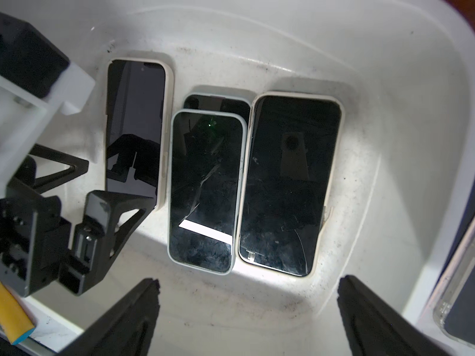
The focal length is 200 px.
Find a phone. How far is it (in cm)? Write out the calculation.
Location: (207, 134)
Edges: (195, 268), (211, 111)
Size in pixels = √((211 − 195)² + (268 − 111)²) = 158 px
Physical size ≈ 15.2 cm
Distance from the camera = focal length × physical size / size in pixels = 200 × 15.2 / 158 = 19.2 cm
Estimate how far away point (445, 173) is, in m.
0.106
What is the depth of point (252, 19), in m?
0.155
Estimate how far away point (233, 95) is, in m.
0.198
